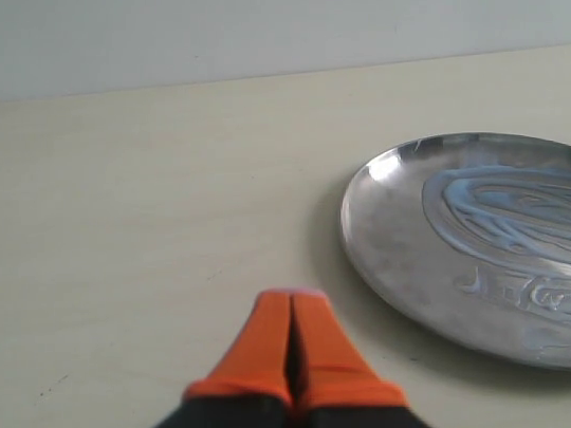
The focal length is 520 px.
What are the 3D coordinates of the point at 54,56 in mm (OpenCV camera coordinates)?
(-264, -181, 597)

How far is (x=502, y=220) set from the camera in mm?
402

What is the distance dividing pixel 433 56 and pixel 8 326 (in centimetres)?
56.1

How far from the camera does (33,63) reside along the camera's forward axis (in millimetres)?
599

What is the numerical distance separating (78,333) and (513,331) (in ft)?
0.885

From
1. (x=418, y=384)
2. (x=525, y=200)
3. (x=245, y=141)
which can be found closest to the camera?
(x=418, y=384)

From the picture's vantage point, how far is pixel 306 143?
51.3cm

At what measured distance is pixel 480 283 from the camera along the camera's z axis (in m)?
0.351

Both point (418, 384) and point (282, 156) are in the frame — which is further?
point (282, 156)

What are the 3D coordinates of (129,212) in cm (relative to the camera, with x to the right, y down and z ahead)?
(-13.0, -0.1, 43.6)

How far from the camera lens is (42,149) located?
52.7 centimetres

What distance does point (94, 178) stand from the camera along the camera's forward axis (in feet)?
1.575

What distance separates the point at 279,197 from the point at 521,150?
0.221m

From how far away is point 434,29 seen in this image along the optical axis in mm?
644

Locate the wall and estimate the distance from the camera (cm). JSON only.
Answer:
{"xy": [270, 15], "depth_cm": 60.3}

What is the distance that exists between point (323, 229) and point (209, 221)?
0.302 feet

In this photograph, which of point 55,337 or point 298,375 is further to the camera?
point 55,337

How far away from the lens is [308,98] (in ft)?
1.945
